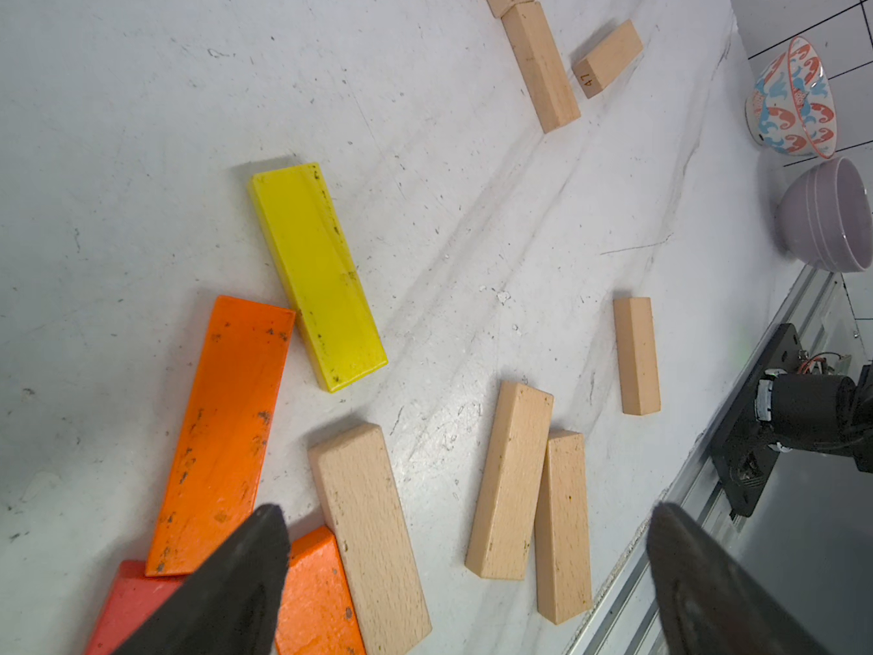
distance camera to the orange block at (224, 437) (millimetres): 158
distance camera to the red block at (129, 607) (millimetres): 138
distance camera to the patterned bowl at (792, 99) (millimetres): 422
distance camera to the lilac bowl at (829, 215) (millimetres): 433
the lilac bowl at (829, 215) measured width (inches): 4.4
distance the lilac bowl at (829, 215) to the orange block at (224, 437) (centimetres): 53.8
